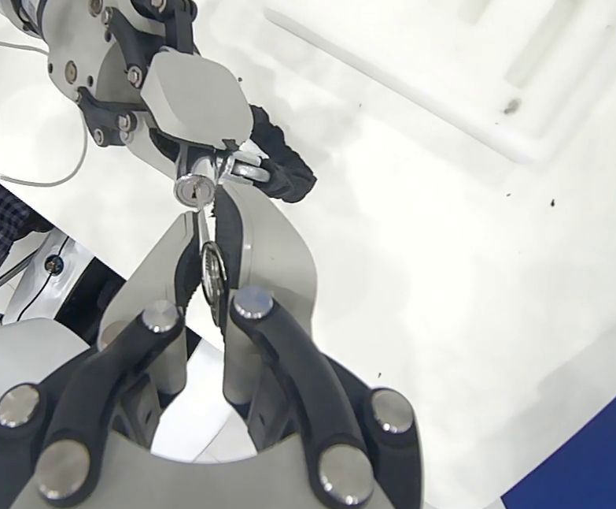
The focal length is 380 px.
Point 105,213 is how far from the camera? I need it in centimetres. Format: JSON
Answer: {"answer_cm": 44.8}
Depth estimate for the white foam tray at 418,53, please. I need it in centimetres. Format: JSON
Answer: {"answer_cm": 36.5}
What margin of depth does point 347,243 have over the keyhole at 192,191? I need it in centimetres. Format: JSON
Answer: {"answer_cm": 30.1}
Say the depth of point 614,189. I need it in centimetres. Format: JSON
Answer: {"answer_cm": 42.6}
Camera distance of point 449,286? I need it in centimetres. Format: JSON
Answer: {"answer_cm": 45.9}
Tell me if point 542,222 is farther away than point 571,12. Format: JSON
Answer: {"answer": true}
